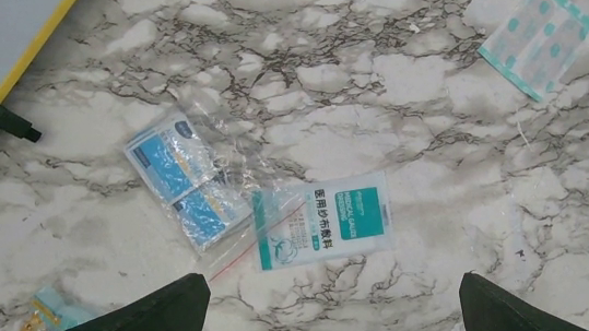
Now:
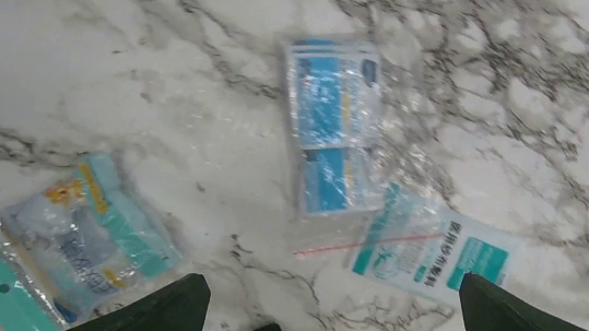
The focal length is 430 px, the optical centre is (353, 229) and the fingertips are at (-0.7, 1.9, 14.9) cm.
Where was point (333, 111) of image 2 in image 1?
[176, 169]
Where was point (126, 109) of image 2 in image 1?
[48, 251]
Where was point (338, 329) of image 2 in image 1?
[280, 320]
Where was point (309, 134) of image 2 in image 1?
[170, 193]
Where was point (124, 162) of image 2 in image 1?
[65, 285]
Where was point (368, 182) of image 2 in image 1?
[232, 200]
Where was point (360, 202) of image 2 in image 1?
[233, 217]
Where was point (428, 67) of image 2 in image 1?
[231, 100]
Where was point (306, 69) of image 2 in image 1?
[141, 154]
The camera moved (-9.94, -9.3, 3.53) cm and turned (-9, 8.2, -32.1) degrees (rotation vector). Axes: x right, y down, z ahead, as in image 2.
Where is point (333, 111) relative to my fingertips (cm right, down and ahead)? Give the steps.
Same point in image 1: (176, 169)
Lens distortion: small
Corrected for the turn = (176, 169) rotated by (9, -8.2, 32.1) degrees = (178, -20)
Disparity in x = 178 - 333 = -155 px
Pixels from centre = 178 - 353 = -175 px
Depth = (focal length × move right - pixels from centre × move ahead) / disparity = (430 × (-9.94) - (-175) × 3.53) / (-155) = (-4274.2 - (-617.75)) / (-155) = -3656.45 / (-155) = 23.6 cm
Right of the camera = (x - centre x) × depth / focal length = (333 - 353) × 23.6 / 430 = -1.1 cm
Down from the camera = (y - centre y) × depth / focal length = (111 - 229) × 23.6 / 430 = -6.5 cm
Offset = (right, down, depth) - fingertips = (-1.1, -6.5, 23.6) - (-0.7, 1.9, 14.9) = (-0.4, -8.4, 8.7) cm
If I closed now, would that point be between the fingertips? no
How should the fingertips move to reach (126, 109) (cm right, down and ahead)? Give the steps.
Same point in image 1: (48, 251)
Lens distortion: small
Corrected for the turn = (48, 251) rotated by (9, -8.2, 32.1) degrees = (-5, -27)
Disparity in y = -27 - 109 = -136 px
Pixels from centre = -27 - 229 = -256 px
Depth = (focal length × move down - pixels from centre × move ahead) / disparity = (430 × (-9.3) - (-256) × 3.53) / (-136) = (-3999 - (-903.68)) / (-136) = -3095.32 / (-136) = 22.8 cm
Right of the camera ≈ -12.2 cm
Down from the camera ≈ -6.4 cm
Offset = (right, down, depth) - fingertips = (-12.2, -6.4, 22.8) - (-0.7, 1.9, 14.9) = (-11.5, -8.3, 7.9) cm
If I closed now, would that point be between the fingertips? no
